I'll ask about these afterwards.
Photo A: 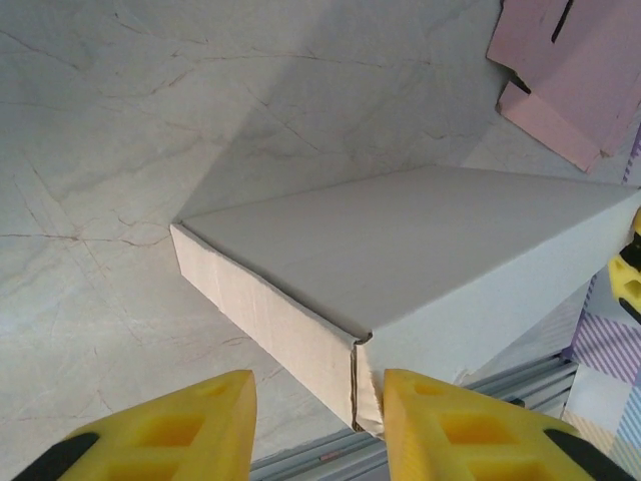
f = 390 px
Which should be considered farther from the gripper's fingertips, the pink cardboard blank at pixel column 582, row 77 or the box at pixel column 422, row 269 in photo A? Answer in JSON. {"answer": "pink cardboard blank"}
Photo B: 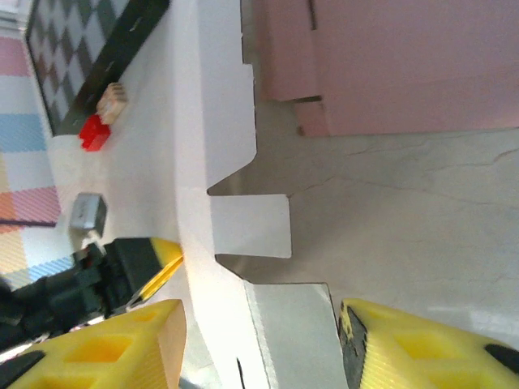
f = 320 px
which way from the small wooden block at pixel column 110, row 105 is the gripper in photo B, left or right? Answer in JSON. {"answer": "right"}
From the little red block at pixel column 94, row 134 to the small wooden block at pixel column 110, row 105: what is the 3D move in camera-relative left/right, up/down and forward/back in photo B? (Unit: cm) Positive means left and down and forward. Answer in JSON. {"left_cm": -4.2, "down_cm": -2.9, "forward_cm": -4.0}
